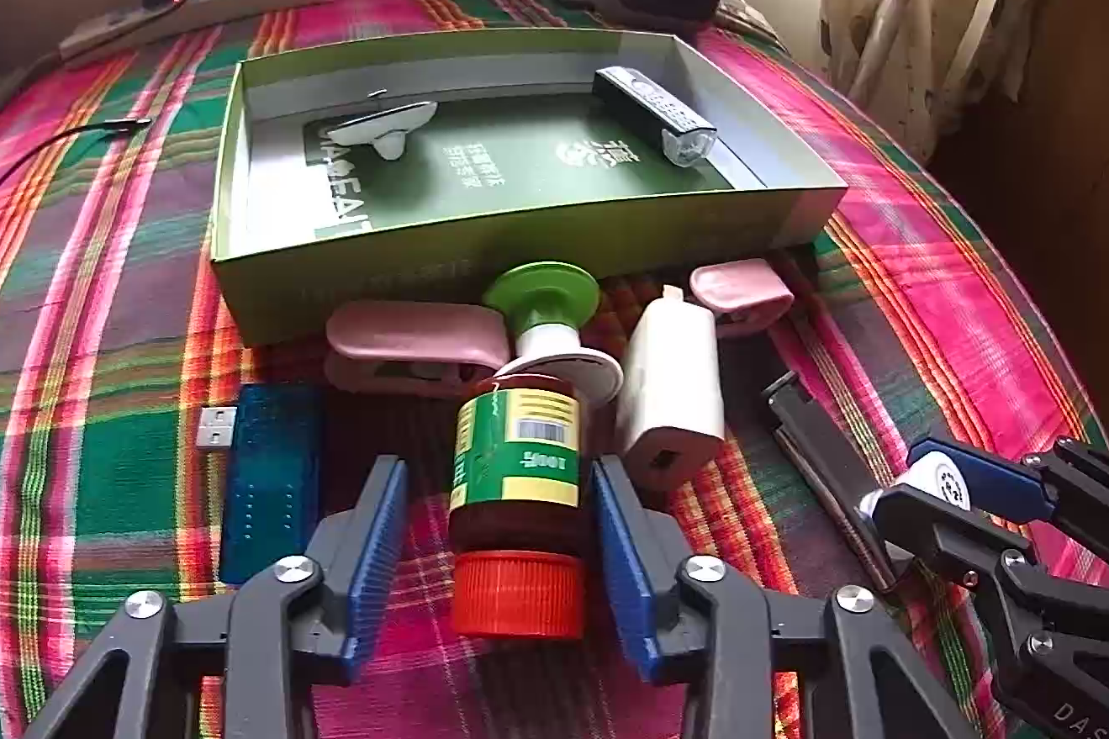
Prompt: Could a parallel gripper set to 10 mm close around the green-and-yellow label? Write 1 for yes and 0 for no.
Response: 0

Prompt: Would you say the green-and-yellow label or the green box is farther from the camera?
Response: green box

